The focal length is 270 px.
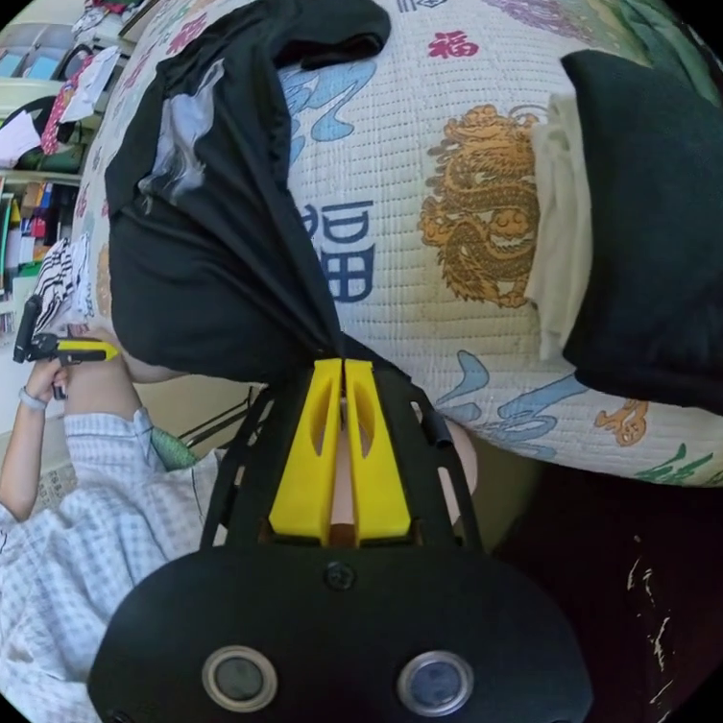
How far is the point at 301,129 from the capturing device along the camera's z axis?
21.6cm

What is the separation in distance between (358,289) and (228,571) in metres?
0.23

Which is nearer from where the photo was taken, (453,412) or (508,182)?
(508,182)

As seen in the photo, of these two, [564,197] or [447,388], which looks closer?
[564,197]

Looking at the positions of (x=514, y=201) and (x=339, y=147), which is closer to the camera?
(x=514, y=201)

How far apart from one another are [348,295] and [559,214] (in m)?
0.18

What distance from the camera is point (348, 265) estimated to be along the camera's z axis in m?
0.24

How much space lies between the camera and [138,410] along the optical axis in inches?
16.91

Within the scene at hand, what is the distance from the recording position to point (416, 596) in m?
0.04

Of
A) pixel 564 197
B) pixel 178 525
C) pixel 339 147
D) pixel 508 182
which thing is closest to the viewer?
pixel 564 197

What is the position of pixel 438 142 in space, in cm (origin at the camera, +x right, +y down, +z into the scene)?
(6.8, -18.7, 18.3)

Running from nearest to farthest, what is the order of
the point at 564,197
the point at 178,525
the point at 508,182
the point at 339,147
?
the point at 564,197 < the point at 508,182 < the point at 339,147 < the point at 178,525

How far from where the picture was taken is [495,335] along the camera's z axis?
7.96 inches

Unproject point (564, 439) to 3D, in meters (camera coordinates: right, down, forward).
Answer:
(0.195, 0.072, 0.210)

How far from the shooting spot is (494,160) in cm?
17.0

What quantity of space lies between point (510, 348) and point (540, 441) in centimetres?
10.4

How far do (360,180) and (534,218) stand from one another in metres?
0.15

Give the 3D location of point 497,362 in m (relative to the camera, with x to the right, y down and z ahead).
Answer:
(0.112, 0.000, 0.207)

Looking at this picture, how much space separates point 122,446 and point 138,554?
216 mm

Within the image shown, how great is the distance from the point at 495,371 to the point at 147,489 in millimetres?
502

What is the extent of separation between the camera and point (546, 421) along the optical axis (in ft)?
0.68

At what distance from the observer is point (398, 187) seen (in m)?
0.20

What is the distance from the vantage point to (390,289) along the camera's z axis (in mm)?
227
